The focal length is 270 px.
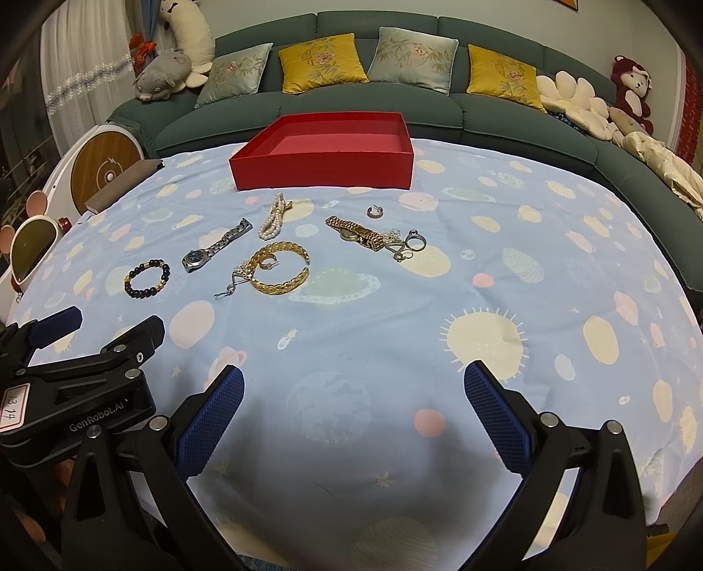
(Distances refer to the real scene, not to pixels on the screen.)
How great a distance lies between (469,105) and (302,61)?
32.91 inches

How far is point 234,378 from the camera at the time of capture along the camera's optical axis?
3.84 inches

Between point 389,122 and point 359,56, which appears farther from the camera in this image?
point 359,56

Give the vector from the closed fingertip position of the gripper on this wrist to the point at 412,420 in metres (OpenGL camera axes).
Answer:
(0.035, -0.045, -0.016)

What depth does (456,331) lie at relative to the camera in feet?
0.606

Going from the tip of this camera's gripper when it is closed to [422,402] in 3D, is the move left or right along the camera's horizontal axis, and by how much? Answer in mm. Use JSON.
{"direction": "right", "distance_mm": 43}

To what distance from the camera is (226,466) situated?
0.125m

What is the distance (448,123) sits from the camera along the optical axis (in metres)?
0.820

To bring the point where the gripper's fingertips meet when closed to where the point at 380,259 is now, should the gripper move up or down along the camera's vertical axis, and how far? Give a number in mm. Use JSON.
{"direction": "up", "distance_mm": 59}

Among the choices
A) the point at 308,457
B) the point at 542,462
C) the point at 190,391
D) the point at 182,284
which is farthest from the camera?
the point at 182,284

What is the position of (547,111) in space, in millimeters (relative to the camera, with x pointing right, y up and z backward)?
(981, 867, -874)

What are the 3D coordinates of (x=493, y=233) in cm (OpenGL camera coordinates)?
(15.3, 5.5, -26.0)

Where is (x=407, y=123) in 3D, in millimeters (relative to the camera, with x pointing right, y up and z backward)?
(203, 583, -840)

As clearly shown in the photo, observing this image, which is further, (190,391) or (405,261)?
(405,261)

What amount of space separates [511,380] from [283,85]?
5.147 feet

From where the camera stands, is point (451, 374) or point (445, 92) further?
point (445, 92)

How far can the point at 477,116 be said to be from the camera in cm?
79.3

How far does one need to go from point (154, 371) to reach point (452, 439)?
221mm

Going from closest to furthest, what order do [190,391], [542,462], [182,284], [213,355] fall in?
[542,462]
[190,391]
[213,355]
[182,284]

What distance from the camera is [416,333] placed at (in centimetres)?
18.6

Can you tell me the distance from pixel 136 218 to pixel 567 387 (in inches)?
22.61

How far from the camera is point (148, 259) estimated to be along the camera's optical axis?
25.7 cm

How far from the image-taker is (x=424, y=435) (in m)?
0.138

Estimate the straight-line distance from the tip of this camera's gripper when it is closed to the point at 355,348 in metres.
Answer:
0.052

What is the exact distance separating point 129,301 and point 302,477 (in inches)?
9.63

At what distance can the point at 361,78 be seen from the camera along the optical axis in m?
1.032

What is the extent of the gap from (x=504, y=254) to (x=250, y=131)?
1056mm
